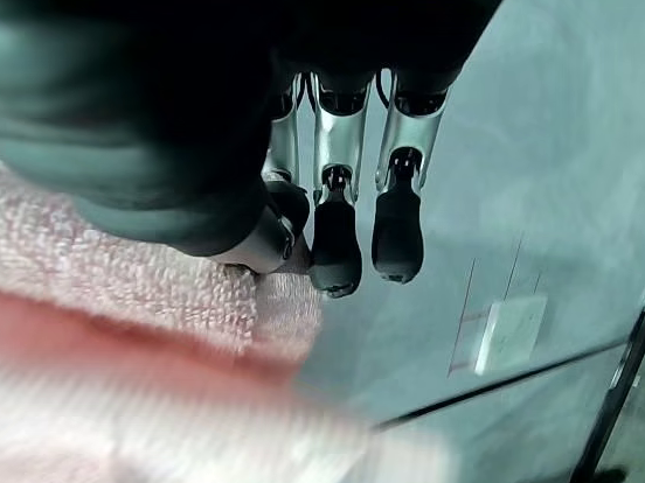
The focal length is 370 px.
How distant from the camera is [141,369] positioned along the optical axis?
127 mm

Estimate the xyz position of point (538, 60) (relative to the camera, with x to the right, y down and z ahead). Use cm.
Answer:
(16.7, -14.0, 30.2)

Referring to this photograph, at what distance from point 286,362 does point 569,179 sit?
0.35 m

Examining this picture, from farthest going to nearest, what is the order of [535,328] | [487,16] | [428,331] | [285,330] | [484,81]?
[535,328], [428,331], [484,81], [285,330], [487,16]

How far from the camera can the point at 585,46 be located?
0.33 meters

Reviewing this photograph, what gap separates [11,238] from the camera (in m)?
0.11

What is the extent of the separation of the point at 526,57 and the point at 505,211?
121mm

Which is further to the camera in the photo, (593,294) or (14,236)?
(593,294)

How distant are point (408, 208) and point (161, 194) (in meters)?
0.08

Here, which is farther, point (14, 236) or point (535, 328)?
point (535, 328)

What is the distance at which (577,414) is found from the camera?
0.57 meters

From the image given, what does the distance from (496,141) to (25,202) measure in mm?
311

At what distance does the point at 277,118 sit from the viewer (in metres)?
0.12

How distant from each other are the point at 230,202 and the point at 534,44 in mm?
321

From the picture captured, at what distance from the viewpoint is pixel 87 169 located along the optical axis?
0.163ft

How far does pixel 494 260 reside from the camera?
35.3cm

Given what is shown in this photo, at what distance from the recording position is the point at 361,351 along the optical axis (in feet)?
0.99

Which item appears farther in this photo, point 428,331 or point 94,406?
point 428,331

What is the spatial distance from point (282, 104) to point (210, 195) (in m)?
0.07

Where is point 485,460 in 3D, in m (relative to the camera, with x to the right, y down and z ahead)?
(0.212, 0.284, 0.467)

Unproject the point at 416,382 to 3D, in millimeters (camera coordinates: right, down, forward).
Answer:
(91, 136, 350)

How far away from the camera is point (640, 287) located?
0.53 meters

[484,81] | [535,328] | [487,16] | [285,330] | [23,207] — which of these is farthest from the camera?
[535,328]
